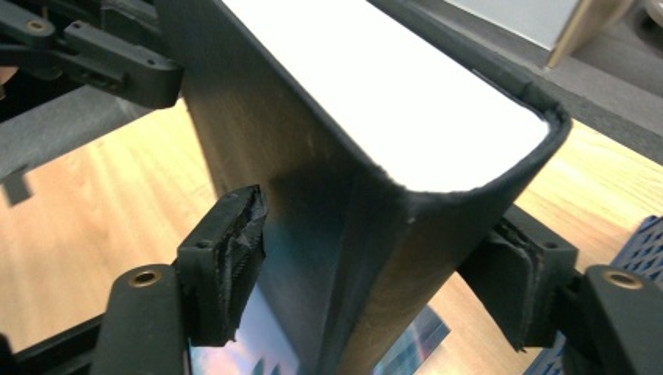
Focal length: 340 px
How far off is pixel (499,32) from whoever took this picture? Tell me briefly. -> In camera coordinates, pixel (499,32) has a depth of 1.4 m.
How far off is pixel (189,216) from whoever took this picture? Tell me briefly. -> In camera coordinates, pixel (189,216) has a depth of 0.3 m.
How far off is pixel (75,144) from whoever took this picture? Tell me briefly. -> In camera coordinates, pixel (75,144) has a depth of 1.2 m.
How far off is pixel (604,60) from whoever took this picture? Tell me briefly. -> In camera coordinates, pixel (604,60) has a depth of 1.4 m.
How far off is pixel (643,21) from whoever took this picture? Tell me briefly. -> In camera coordinates, pixel (643,21) has a depth of 1.5 m.
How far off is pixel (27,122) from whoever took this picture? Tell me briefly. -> In camera coordinates, pixel (27,122) has a depth of 1.3 m.
